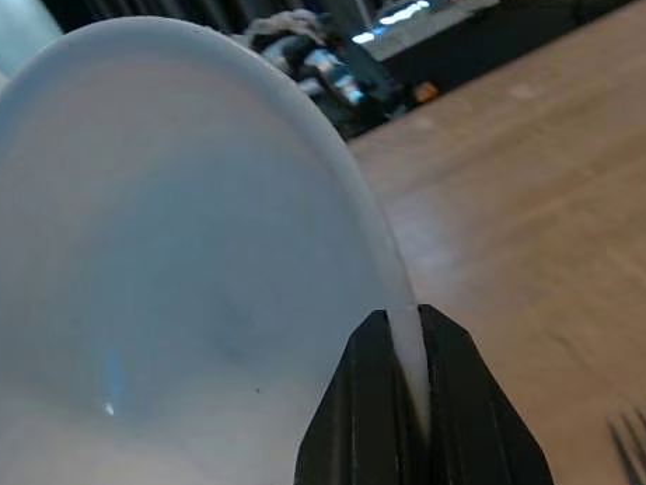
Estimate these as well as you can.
How far into the scene is the point at (351, 475), counting from the camera in inches? Roughly is fine.
=> 3 inches.
How far into the scene is the point at (166, 62), counting from the camera in inches? Roughly is fine.
=> 5 inches.
How far into the scene is the point at (90, 321), counting from the camera in inches? Roughly is fine.
=> 6 inches.
How far into the scene is the point at (552, 199), counting from the camera in inches? Roughly is fine.
=> 13 inches.
How far into the scene is the point at (56, 398), counting from the camera in inches? Roughly is fine.
=> 6 inches.
How far into the scene is the point at (237, 362), counting from the camera in inches? Roughly is fine.
=> 6 inches.
